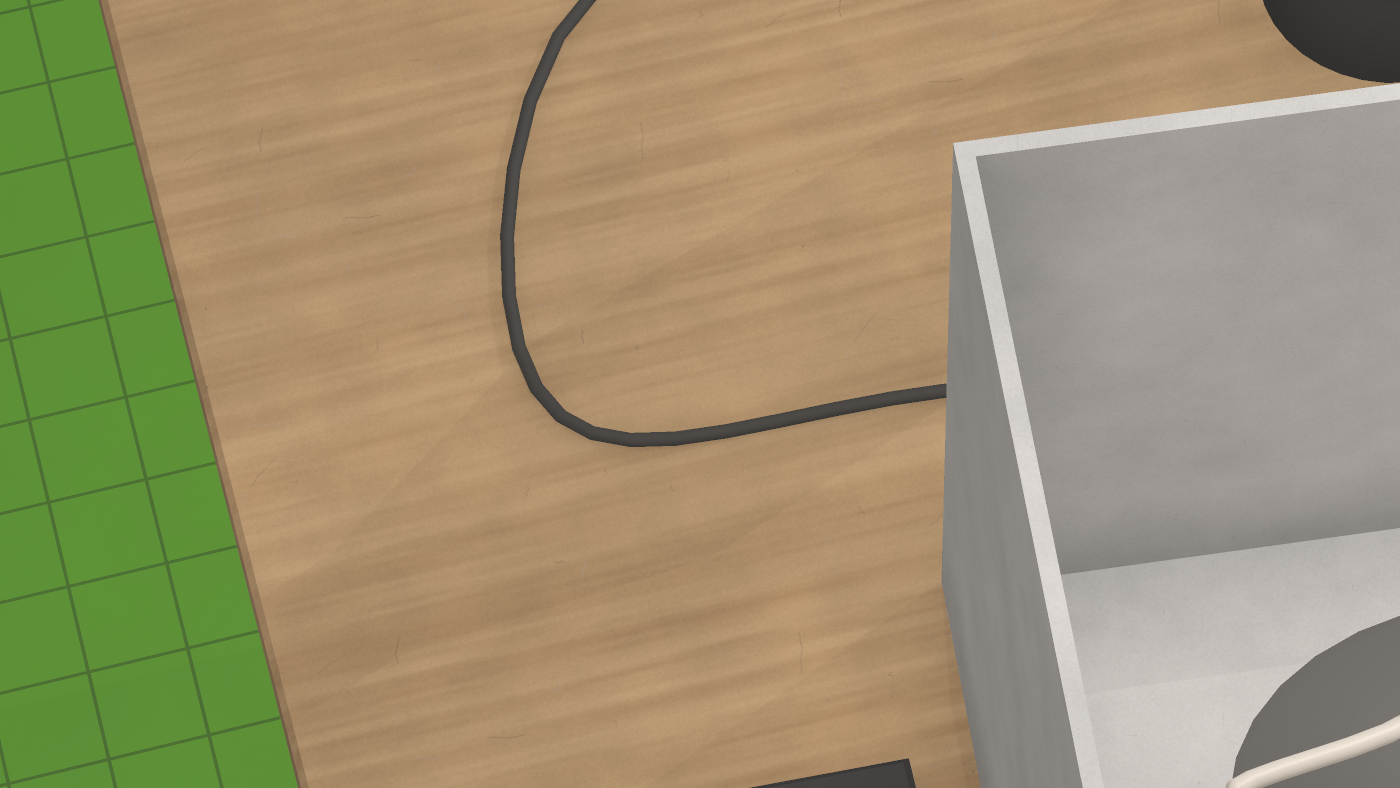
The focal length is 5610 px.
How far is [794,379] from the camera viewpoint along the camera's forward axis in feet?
5.218

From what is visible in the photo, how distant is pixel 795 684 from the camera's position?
1.540m

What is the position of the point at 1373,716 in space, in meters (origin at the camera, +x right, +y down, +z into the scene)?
(0.175, 0.084, 1.460)

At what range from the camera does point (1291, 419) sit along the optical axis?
4.911ft

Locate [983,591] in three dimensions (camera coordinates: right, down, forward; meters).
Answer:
(0.073, 0.051, 1.442)

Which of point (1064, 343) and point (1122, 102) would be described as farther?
point (1122, 102)

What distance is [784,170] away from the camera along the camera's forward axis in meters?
1.627

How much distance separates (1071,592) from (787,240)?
0.465 feet

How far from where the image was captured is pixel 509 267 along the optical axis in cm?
160.7

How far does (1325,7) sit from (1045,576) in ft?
1.189

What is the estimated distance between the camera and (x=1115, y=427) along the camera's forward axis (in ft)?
4.879

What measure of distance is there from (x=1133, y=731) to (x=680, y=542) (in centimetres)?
13.9

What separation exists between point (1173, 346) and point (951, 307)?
67 millimetres

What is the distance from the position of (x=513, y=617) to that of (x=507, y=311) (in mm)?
98

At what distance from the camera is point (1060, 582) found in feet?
4.276

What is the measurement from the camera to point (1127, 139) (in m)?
1.368

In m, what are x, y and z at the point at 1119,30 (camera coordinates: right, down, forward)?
(0.123, -0.107, 1.649)

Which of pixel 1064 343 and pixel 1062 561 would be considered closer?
pixel 1064 343

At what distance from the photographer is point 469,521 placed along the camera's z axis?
1.569 m

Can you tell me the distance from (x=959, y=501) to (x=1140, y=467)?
6.1 centimetres
